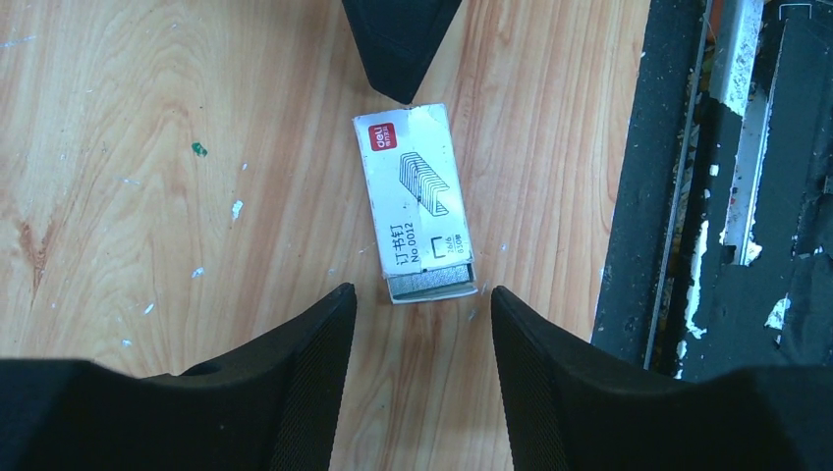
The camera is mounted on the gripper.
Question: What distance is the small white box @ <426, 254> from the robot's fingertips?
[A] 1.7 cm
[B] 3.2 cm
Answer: A

